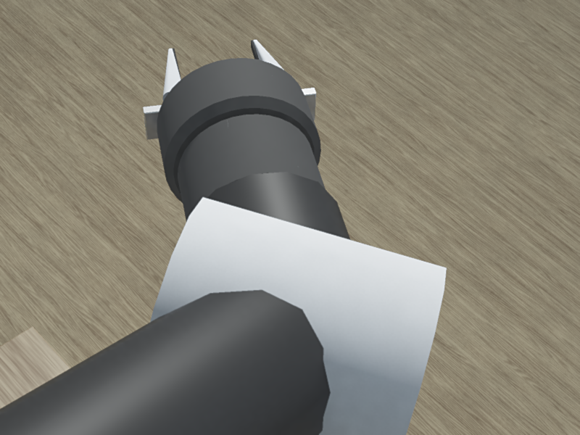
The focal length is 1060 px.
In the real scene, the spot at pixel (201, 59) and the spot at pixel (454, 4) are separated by 0.68 m, point to point.
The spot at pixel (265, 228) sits 0.45 m from the camera.
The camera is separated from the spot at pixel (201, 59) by 2.38 m.
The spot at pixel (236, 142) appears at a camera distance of 0.51 m.
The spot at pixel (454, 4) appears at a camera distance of 2.64 m.
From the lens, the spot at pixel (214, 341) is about 0.38 m away.
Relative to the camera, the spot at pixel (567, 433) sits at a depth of 1.86 m.
